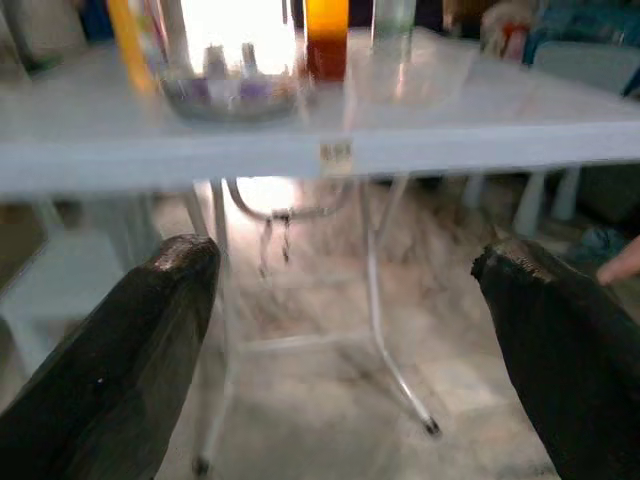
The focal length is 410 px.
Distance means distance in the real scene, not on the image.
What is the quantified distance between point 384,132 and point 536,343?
267mm

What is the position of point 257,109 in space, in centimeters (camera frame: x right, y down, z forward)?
(-5.1, -10.5, 33.5)

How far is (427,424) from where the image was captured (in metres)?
0.871

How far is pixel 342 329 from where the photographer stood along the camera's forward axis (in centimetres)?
109.2

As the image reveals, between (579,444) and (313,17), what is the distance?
1.588 ft

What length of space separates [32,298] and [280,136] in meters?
0.799

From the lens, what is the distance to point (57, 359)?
0.191ft

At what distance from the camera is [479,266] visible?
0.100 m

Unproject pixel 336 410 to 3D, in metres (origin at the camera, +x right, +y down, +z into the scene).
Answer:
(0.042, 0.402, 0.908)

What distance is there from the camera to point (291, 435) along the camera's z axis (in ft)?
2.849

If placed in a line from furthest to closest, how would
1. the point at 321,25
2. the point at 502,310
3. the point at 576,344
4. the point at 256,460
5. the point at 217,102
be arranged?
the point at 256,460
the point at 321,25
the point at 217,102
the point at 502,310
the point at 576,344

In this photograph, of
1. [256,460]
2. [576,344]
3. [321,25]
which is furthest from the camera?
[256,460]

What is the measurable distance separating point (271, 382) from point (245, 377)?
67mm

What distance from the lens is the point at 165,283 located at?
0.072 m

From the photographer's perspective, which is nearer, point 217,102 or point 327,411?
point 217,102

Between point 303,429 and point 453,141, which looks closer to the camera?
point 453,141

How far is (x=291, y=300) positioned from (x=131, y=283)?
1.127 meters

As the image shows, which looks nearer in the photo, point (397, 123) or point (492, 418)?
point (397, 123)

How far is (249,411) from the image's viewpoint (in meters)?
0.908

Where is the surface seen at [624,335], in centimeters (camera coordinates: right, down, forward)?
(4.8, 1.6, 6.2)

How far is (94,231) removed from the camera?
0.988 metres

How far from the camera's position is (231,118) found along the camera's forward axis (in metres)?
0.333
